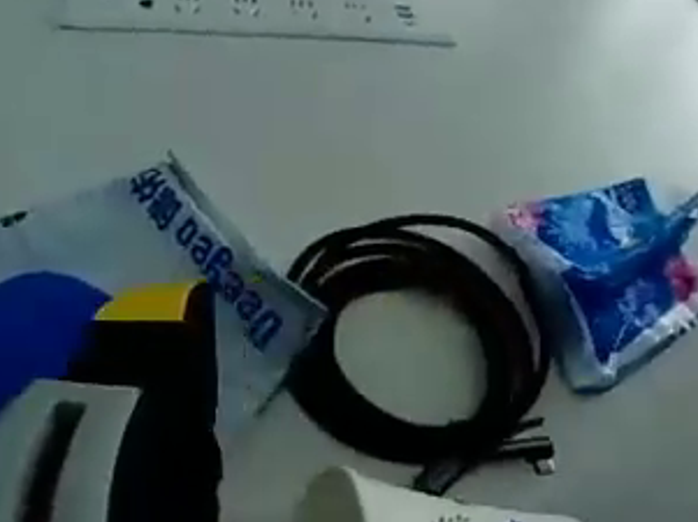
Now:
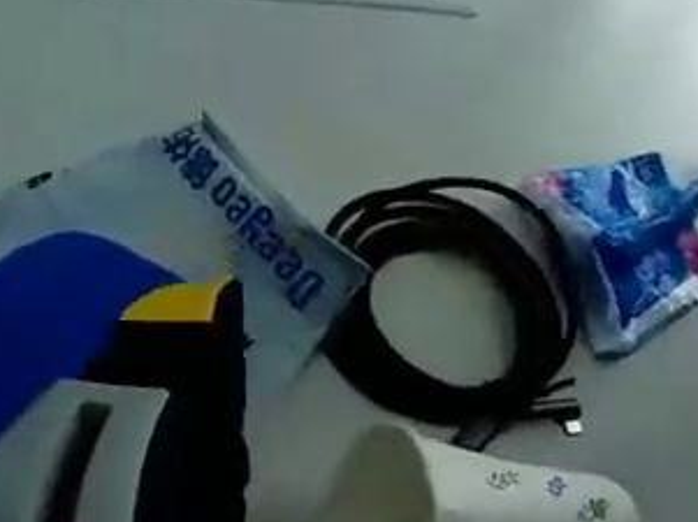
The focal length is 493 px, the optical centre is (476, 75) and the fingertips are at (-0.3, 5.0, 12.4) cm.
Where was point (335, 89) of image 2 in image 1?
[305, 126]
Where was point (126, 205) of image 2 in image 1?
[95, 245]
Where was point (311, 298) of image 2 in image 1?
[271, 338]
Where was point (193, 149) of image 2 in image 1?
[159, 190]
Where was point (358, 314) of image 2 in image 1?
[319, 354]
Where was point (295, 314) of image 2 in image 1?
[256, 353]
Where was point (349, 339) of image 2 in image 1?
[311, 379]
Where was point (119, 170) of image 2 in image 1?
[89, 210]
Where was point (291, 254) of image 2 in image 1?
[251, 294]
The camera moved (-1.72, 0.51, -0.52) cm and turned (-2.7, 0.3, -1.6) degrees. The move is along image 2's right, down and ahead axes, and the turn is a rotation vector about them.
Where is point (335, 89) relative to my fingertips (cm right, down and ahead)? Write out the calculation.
In image 1: (305, 126)
Lens distortion: too large to triangulate
Depth by eye ≈ 26.0 cm
Right of the camera ≈ -7.7 cm
Down from the camera ≈ 0.7 cm
Offset = (right, down, depth) - fingertips = (-7.7, 0.7, 26.0) - (-0.3, 5.0, 12.4) = (-7.4, -4.3, 13.6) cm
Would closing now pinch that exact spot? no
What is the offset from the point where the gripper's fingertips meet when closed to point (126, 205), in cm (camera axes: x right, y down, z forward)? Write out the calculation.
In image 1: (95, 245)
Lens distortion: too large to triangulate
Depth by eye ≈ 14.6 cm
Right of the camera ≈ -13.2 cm
Down from the camera ≈ 4.9 cm
Offset = (right, down, depth) - fingertips = (-13.2, 4.9, 14.6) - (-0.3, 5.0, 12.4) = (-12.9, -0.1, 2.2) cm
Would closing now pinch that exact spot? no
